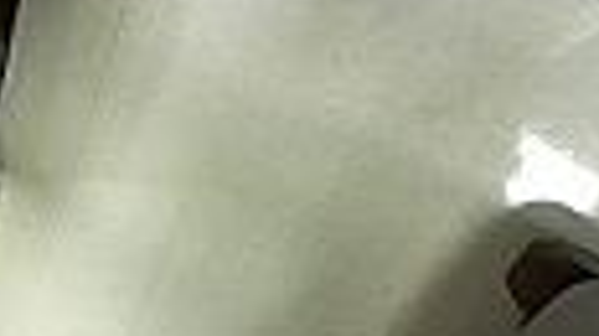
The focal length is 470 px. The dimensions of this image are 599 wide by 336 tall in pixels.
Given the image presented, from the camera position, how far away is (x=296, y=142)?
64.0 cm

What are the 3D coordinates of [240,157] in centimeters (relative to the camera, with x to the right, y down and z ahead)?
(-8.6, -1.5, 66.5)

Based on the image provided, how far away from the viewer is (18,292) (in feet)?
2.726

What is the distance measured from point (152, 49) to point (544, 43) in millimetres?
490

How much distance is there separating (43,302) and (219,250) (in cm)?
39.6

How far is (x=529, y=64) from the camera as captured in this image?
0.551 meters

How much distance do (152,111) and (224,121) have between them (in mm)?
103

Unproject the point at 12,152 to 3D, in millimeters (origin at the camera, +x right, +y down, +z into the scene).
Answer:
(-464, -26, 725)

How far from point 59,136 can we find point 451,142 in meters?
0.581

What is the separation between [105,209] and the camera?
723 mm

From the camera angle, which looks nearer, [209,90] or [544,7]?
[544,7]

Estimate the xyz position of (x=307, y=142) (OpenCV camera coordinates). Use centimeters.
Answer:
(0.9, -3.4, 63.4)

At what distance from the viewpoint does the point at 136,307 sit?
2.512 ft

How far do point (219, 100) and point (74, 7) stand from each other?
26.4 cm

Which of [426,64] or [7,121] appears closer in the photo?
[426,64]

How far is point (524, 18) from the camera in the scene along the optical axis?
0.546 meters

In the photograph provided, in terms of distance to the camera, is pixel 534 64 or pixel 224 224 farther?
pixel 224 224

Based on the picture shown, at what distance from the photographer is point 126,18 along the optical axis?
2.200 feet

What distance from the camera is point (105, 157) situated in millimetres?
680

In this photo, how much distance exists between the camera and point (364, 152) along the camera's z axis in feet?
2.016

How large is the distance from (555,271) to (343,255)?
0.272m
